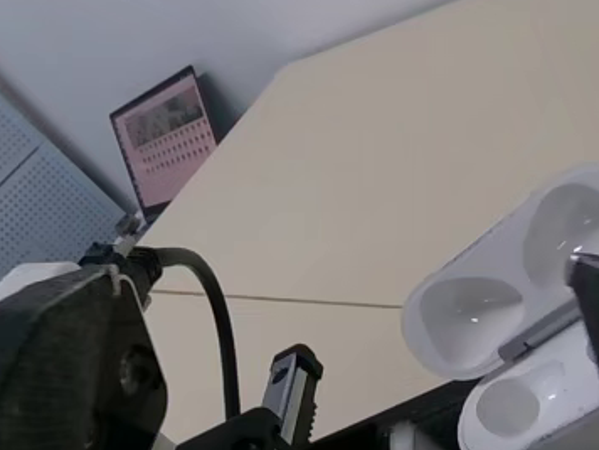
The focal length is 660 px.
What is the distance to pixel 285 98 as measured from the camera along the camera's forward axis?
0.780m

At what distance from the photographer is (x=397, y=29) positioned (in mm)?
719

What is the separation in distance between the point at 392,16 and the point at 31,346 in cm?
78.7

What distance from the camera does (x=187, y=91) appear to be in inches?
39.52

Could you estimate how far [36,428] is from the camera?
7.3cm

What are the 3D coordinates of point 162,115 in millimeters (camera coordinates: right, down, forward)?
(-224, -178, 1068)

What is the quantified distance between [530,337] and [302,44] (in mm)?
842

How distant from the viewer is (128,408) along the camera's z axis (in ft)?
0.457

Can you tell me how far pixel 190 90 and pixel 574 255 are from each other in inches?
36.85

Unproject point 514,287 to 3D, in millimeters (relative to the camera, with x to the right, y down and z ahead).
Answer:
(38, 11, 116)

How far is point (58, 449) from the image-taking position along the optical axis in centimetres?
7.9

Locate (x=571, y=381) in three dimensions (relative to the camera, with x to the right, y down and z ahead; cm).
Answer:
(4.3, 2.5, 10.4)

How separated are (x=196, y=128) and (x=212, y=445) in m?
0.906

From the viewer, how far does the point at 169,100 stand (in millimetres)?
1043

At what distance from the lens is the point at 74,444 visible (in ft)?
0.278

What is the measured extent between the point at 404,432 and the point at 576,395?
0.041 metres

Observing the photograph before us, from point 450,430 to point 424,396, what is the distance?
0.046 feet

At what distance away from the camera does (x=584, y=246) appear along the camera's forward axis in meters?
0.109
